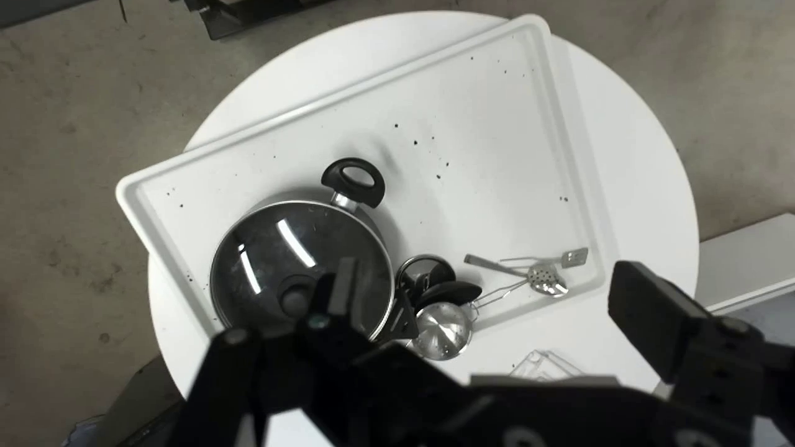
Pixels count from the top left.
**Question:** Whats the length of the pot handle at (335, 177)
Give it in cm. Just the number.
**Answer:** 7.8

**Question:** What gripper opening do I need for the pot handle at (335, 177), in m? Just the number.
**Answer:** 0.055

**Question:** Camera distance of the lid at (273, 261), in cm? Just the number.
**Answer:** 64.9

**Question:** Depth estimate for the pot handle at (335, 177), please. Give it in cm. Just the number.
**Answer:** 58.1

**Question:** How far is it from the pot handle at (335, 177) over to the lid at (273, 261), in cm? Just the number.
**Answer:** 16.4

